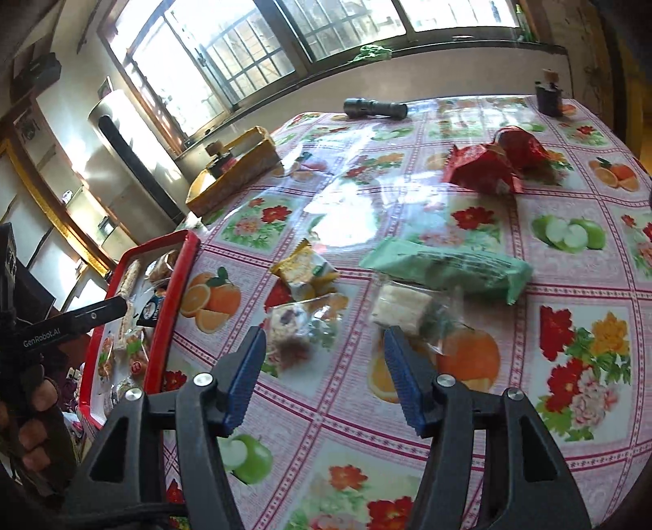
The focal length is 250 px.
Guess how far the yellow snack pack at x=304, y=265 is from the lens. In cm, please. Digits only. 23.7
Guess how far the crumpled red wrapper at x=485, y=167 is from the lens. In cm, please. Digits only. 18.5
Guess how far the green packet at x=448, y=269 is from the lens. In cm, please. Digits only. 15.9
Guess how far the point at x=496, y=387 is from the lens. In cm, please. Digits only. 11.5
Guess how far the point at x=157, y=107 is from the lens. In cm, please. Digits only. 142.6
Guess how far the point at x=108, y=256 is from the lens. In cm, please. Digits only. 146.0
